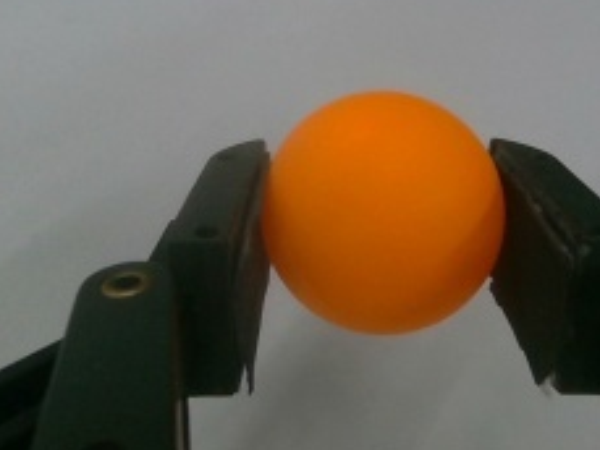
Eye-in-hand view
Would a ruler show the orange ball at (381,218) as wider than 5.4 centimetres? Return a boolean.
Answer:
false
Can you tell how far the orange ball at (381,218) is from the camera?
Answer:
0.073 metres.
